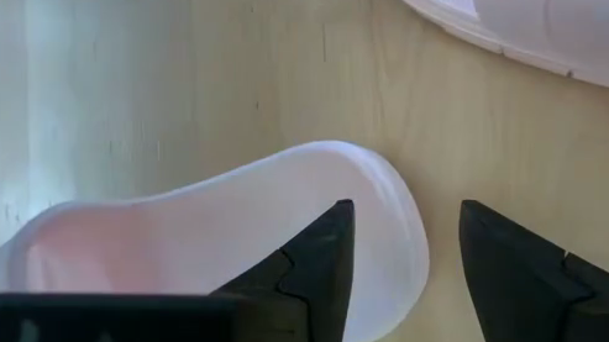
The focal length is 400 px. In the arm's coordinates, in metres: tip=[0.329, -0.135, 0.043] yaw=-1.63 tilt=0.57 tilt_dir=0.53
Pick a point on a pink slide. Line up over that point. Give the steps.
Pink slide: pixel (184, 231)
Where the gripper would land: (427, 214)
Gap right in the image ≈ -0.107 m
Gap up in the image ≈ -0.008 m
Image right, in the arm's axes = (cos(yaw), sin(yaw)) = (cos(-1.63), sin(-1.63)) = (-0.059, -0.998)
Image up, in the arm's axes = (-sin(yaw), cos(yaw)) = (0.998, -0.059)
Move = gap right × image right + gap up × image up = -0.107 × (-0.059, -0.998) + (-0.008) × (0.998, -0.059) = (-0.002, 0.107) m
Target = tip + move = (0.329, -0.135) + (-0.002, 0.107) = (0.327, -0.028) m
Length of the move = √((-0.002)² + 0.107²) = 0.107 m
Lined up before the move (within 0.02 m)? 0.107 ≥ 0.02, so no
